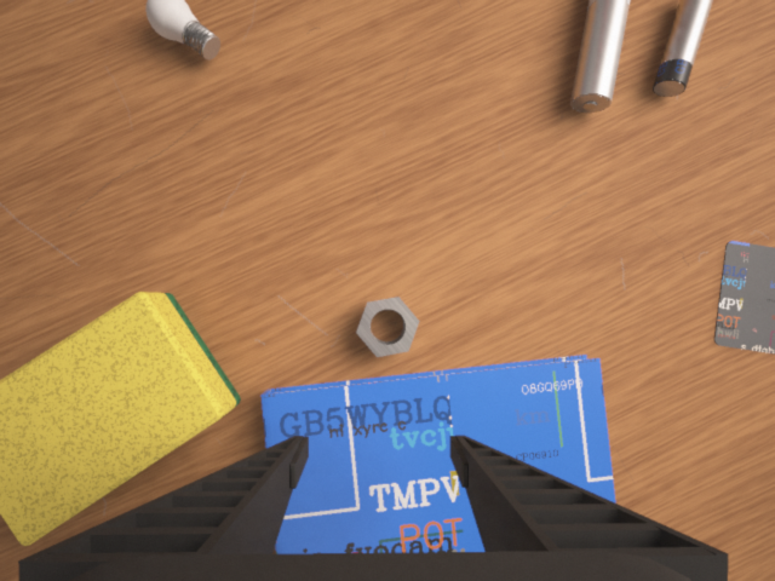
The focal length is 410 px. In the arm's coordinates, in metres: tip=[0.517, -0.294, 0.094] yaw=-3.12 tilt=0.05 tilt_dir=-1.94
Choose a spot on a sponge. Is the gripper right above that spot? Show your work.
Sponge: at (103, 410)
Spot straight below the gripper: (377, 410)
Error right in the picture ~ -0.115 m
Error up in the picture ~ 0.004 m
Picture right, in the arm's axes = (cos(yaw), sin(yaw)) = (cos(-3.12), sin(-3.12)) = (-1.000, -0.022)
Picture up, in the arm's axes = (-sin(yaw), cos(yaw)) = (0.022, -1.000)
Move = error right * picture right + error up * picture up = -0.115 * (-1.000, -0.022) + 0.004 * (0.022, -1.000) = (0.115, -0.001) m
New position = tip + move = (0.517, -0.294) + (0.115, -0.001) = (0.632, -0.295) m
Distance to move = sqrt(0.115**2 + (-0.001)**2) = 0.115 m
Lined up (within 0.02 m)? 0.115 >= 0.02, so no
